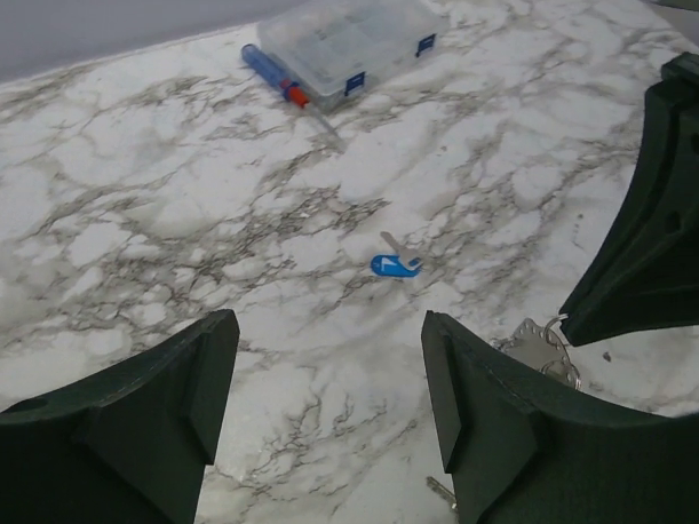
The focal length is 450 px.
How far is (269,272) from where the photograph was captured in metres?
0.428

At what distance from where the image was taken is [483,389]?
0.088m

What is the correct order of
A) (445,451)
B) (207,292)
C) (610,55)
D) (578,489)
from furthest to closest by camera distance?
1. (610,55)
2. (207,292)
3. (445,451)
4. (578,489)

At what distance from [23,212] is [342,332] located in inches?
13.30

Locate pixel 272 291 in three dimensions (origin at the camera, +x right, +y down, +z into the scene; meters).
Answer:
(-0.072, 0.027, 0.420)

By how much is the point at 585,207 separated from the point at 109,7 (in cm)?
58.7

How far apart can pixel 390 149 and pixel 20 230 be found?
1.272 feet

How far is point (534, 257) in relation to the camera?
45.9 centimetres

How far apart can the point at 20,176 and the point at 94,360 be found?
226mm

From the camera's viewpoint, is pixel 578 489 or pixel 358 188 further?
pixel 358 188

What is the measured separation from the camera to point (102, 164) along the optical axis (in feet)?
1.553

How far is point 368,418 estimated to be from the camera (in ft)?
1.223

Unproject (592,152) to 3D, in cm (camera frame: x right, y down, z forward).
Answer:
(29.0, -13.1, 53.4)

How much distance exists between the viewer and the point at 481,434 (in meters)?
0.089

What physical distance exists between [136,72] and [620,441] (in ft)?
2.046

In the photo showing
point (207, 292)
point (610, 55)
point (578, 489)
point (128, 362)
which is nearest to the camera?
point (578, 489)

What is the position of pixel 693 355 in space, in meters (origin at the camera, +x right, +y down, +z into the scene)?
(0.328, 0.089, 0.421)

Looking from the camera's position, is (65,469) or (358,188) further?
(358,188)

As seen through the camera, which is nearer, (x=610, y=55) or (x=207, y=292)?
(x=207, y=292)

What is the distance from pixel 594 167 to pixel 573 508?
1.807ft

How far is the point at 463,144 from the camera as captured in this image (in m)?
0.524

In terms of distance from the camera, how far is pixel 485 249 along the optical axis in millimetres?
459

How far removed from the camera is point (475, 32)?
24.64 inches
